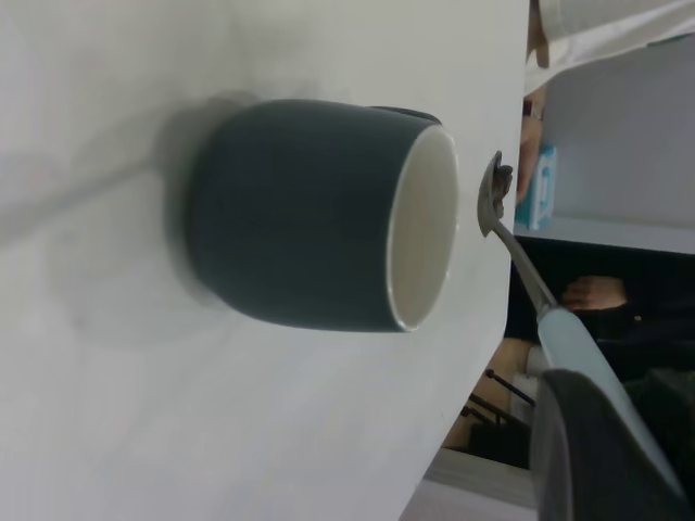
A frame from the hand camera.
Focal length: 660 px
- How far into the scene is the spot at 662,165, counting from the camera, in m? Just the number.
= 1.496
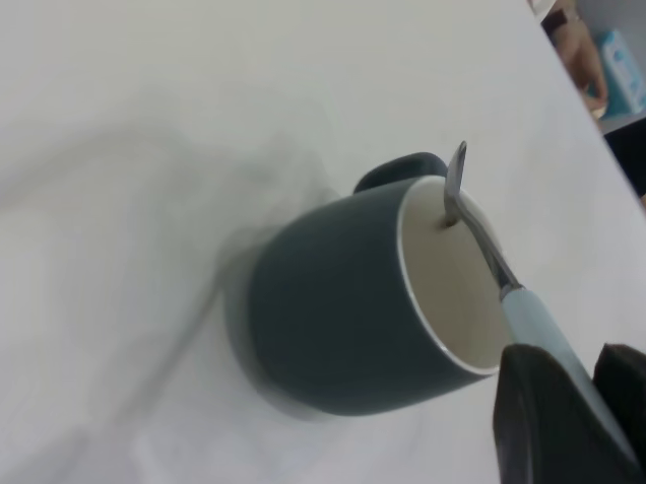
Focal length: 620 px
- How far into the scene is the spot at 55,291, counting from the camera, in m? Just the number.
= 0.220
